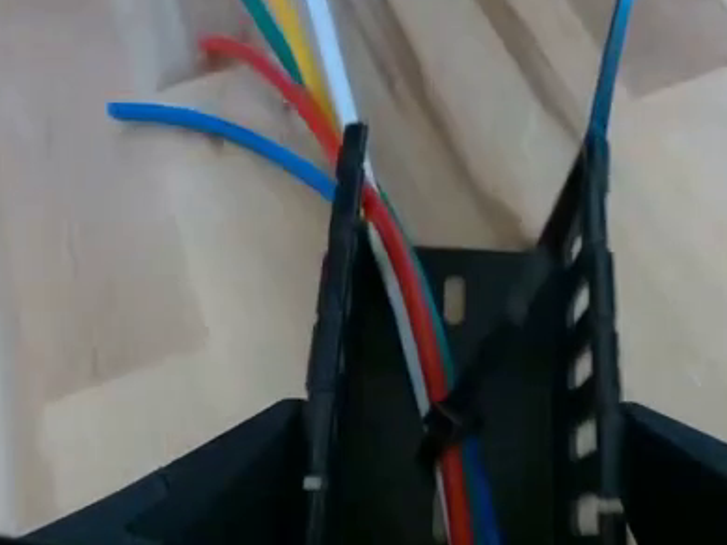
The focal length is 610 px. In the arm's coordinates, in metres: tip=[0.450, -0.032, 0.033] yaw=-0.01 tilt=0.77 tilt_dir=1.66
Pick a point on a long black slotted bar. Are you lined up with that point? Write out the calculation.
Long black slotted bar: pixel (388, 525)
Spot straight below the gripper: (465, 455)
Offset right in the image ≈ -0.017 m
Offset up in the image ≈ -0.014 m
Image right, in the arm's axes = (cos(yaw), sin(yaw)) = (cos(-0.01), sin(-0.01)) = (1.000, -0.010)
Image up, in the arm's axes = (-sin(yaw), cos(yaw)) = (0.010, 1.000)
Move = offset right · image right + offset up · image up = -0.017 · (1.000, -0.010) + (-0.014) · (0.010, 1.000) = (-0.017, -0.014) m
New position = tip + move = (0.450, -0.032) + (-0.017, -0.014) = (0.433, -0.046) m
Length of the move = √((-0.017)² + (-0.014)²) = 0.022 m
Lined up (within 0.02 m)? 0.022 ≥ 0.02, so no
